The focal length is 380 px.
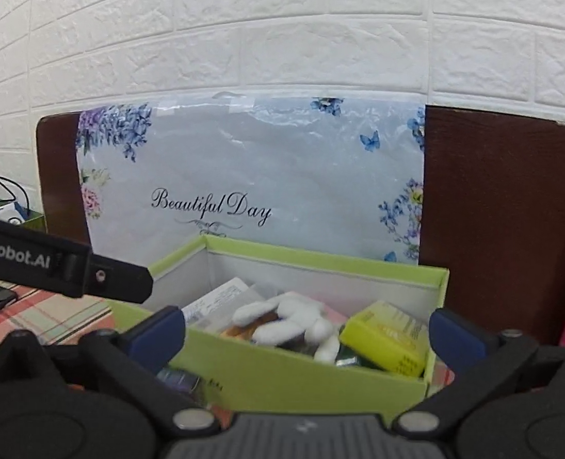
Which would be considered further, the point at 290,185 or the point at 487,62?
the point at 290,185

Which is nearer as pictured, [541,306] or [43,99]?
[541,306]

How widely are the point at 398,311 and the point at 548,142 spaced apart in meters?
0.22

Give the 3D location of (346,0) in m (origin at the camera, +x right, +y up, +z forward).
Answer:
(0.061, 0.227, 0.328)

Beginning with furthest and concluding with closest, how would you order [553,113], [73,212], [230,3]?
1. [73,212]
2. [230,3]
3. [553,113]

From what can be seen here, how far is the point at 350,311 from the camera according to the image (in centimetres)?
39.3

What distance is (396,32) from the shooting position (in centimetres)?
32.0

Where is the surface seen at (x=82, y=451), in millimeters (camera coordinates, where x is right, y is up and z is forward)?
(-31, -34, 46)

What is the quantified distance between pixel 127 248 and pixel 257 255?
0.744 ft

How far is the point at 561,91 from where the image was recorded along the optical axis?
268mm

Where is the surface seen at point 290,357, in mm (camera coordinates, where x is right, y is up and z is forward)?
(5, -84, 243)

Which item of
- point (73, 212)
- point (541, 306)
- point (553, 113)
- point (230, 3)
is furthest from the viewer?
point (73, 212)

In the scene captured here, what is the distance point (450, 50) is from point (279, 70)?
0.578 ft

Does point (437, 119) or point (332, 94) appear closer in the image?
point (437, 119)

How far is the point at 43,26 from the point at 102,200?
374 mm

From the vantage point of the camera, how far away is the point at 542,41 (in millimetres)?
261

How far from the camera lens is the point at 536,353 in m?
0.07

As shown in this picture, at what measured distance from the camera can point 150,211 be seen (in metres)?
0.48

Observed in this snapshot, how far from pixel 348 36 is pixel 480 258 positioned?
25.1cm

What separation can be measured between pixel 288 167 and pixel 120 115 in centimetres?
25.5

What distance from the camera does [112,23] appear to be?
457mm

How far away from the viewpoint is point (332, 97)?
1.208 feet

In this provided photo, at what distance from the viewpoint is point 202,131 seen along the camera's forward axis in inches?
16.37
